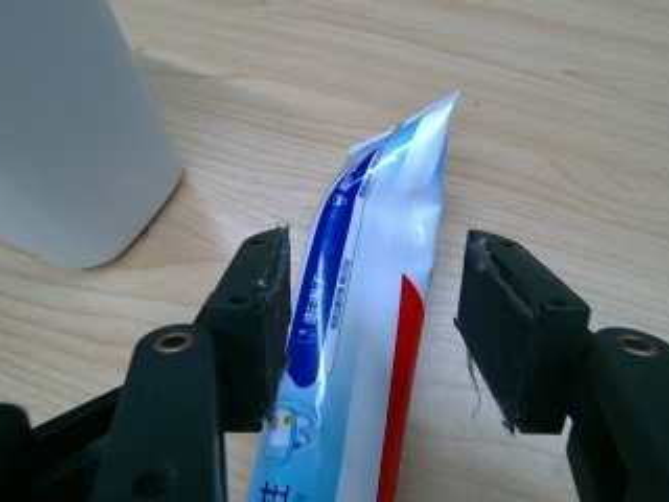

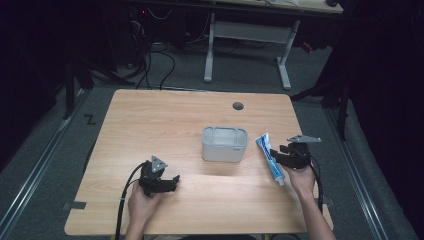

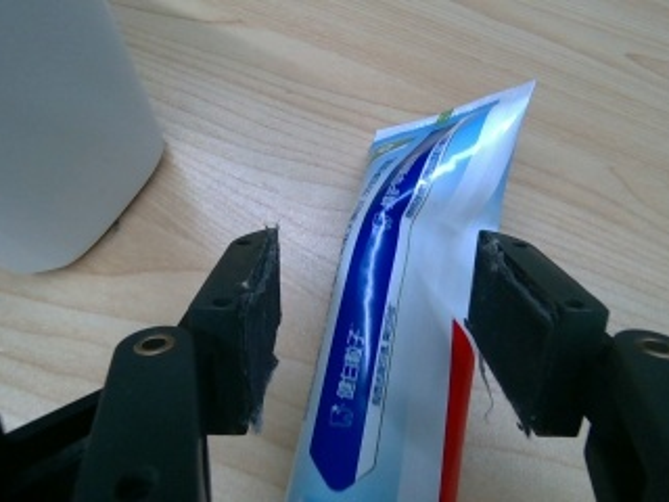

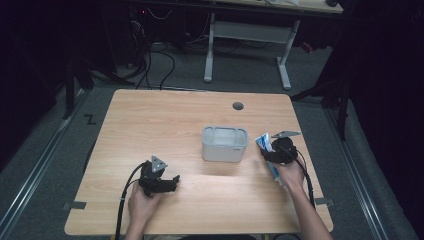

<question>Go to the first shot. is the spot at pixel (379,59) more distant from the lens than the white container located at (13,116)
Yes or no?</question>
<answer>yes</answer>
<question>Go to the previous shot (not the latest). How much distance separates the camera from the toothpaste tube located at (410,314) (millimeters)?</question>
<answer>109</answer>
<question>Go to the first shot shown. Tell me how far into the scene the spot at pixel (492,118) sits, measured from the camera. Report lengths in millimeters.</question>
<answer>215</answer>
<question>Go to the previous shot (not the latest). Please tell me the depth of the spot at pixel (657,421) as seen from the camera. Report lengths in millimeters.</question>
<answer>54</answer>
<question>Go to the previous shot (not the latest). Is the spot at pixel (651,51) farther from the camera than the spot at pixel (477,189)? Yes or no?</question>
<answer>yes</answer>
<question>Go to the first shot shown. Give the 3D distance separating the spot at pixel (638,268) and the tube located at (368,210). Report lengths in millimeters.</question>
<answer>109</answer>
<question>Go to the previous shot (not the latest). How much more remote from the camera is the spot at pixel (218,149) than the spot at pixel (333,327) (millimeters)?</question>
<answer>59</answer>
